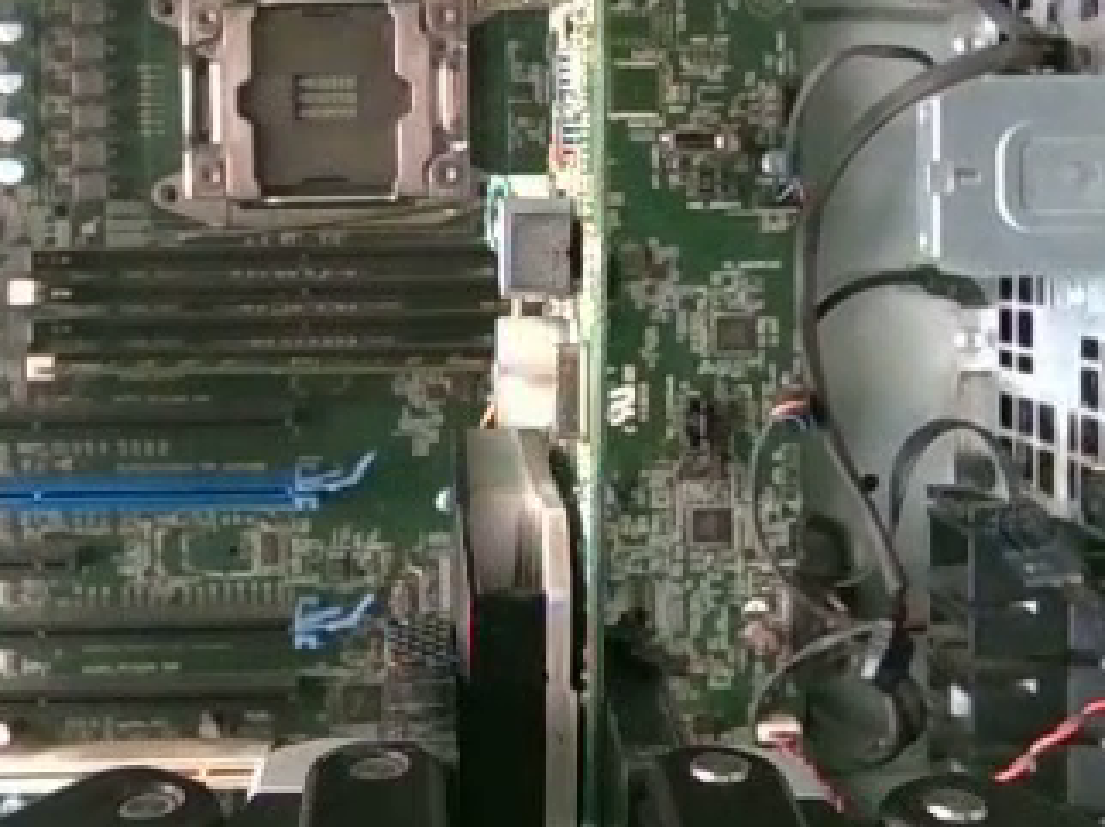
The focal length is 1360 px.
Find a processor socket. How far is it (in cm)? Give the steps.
Position in the image: (324, 73)
Edge pixels: (185, 99), (466, 94)
Apparent size = √((466 - 185)² + (99 - 94)²) = 281 px
Real size ≈ 8.3 cm
Distance = focal length · real size / apparent size = 1360 · 8.3 / 281 = 40.2 cm
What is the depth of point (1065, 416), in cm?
37.4
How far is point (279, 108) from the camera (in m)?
0.40
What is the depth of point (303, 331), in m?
0.40
